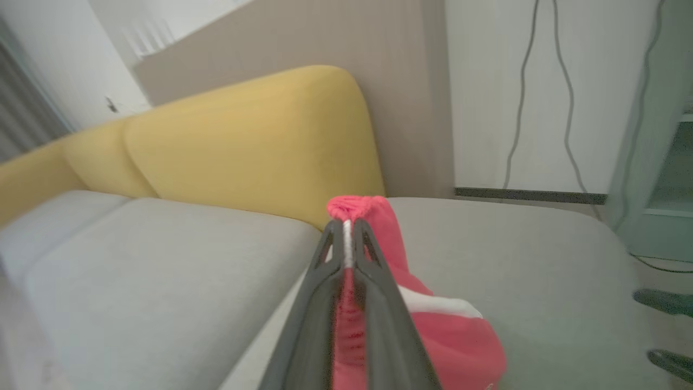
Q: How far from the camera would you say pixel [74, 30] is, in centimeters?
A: 139.2 cm
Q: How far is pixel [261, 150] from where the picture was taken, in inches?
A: 28.3 in
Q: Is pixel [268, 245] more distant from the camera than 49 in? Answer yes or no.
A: no
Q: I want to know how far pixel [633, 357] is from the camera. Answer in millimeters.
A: 281 mm
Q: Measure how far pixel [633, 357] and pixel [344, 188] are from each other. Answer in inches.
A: 24.3 in
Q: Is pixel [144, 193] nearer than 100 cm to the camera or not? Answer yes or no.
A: no
